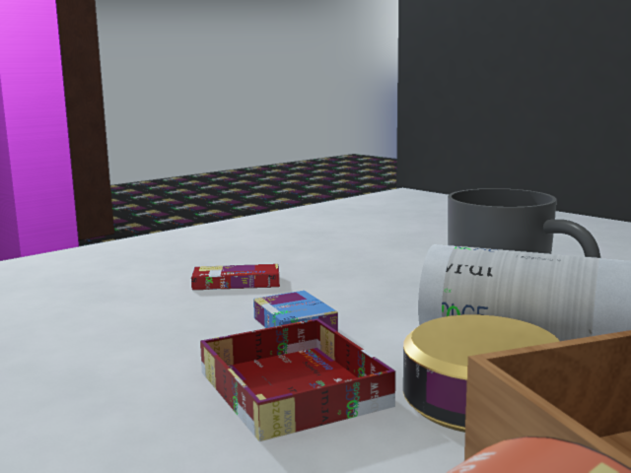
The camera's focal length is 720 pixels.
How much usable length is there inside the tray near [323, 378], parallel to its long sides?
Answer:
Roughly 3.4 inches.
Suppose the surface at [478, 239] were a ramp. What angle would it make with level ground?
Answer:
Roughly 88°.
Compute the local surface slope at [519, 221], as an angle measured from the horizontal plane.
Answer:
Roughly 89°.
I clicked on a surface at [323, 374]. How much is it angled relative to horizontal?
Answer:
Roughly 0°.
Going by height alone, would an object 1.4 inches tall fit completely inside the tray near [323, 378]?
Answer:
Nope.
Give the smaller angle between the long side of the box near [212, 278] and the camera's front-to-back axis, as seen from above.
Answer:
Roughly 86°.
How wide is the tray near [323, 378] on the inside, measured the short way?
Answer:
Roughly 2.9 inches.
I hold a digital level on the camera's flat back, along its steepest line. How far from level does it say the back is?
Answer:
Roughly 77°.
